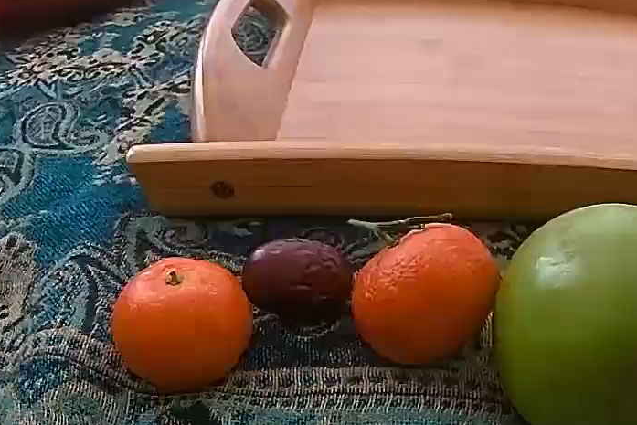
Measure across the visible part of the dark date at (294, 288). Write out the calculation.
Real span ≈ 2.2 cm
Edge pixels: (290, 321), (302, 239)
Span in the image = sqrt((302 - 290)^2 + (321 - 239)^2) = 83 px
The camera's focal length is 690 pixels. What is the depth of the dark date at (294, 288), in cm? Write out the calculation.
Distance from the camera = focal length * real span / span in the image = 690 * 2.2 / 83 = 18.3 cm
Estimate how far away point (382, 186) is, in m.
0.216
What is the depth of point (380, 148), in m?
0.210
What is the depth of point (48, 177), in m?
0.246
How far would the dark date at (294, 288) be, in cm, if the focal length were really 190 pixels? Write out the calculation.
Distance from the camera = focal length * real span / span in the image = 190 * 2.2 / 83 = 5.0 cm
